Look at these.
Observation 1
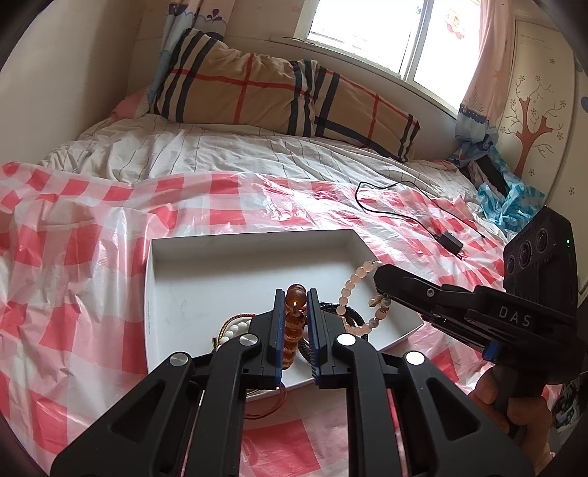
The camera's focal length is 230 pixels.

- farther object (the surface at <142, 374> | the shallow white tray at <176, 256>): The shallow white tray at <176, 256>
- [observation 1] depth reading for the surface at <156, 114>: 64.4cm
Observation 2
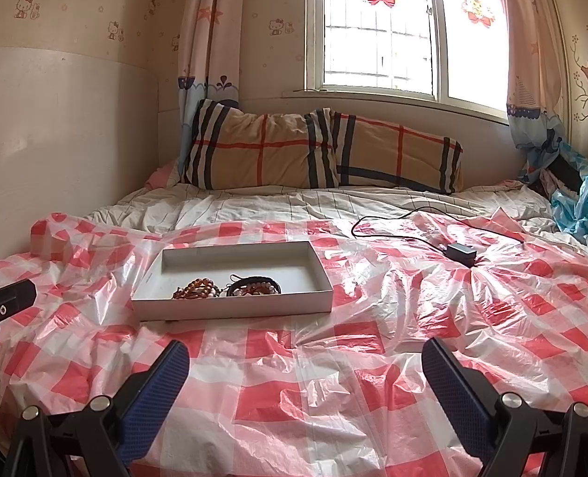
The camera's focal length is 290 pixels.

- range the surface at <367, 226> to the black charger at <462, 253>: 26.5cm
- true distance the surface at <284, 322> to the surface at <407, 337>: 16.2cm
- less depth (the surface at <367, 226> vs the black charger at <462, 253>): The black charger at <462, 253>
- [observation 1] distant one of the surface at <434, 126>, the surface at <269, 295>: The surface at <434, 126>
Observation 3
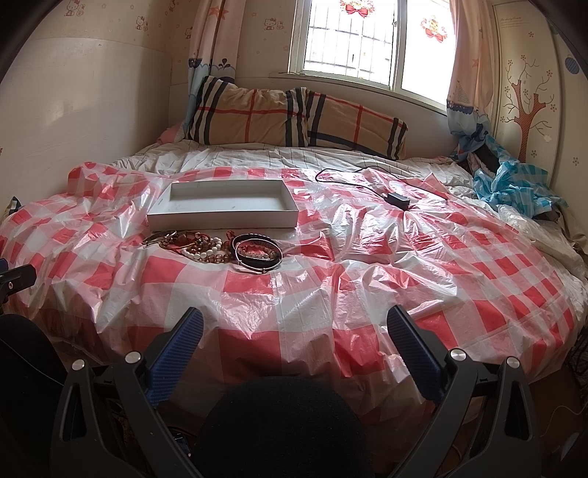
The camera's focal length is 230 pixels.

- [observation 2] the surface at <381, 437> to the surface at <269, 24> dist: 155.0cm
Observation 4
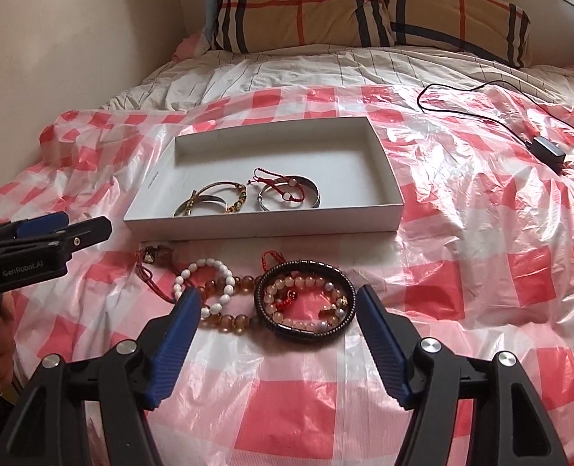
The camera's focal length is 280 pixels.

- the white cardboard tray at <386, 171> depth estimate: 28.9cm
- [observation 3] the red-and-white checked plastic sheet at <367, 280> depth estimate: 29.1cm
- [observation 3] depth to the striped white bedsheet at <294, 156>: 93.8cm
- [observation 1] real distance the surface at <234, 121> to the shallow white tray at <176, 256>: 65.4cm
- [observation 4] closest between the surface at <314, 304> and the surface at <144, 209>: The surface at <314, 304>
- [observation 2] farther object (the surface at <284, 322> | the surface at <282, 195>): The surface at <282, 195>
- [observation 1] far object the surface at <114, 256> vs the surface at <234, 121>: The surface at <234, 121>
